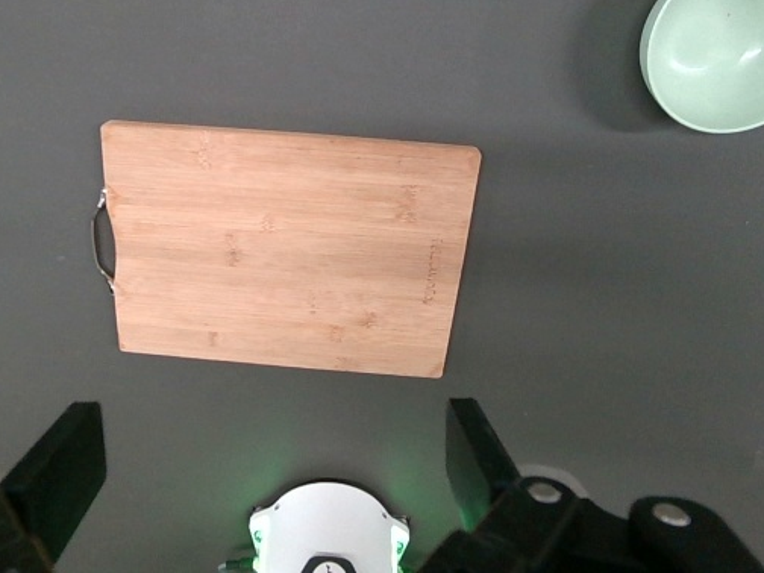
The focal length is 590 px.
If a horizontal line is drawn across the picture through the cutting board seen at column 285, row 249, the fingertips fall below it.
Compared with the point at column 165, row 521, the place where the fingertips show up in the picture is higher.
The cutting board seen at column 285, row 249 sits 38.3 cm from the gripper's fingertips.
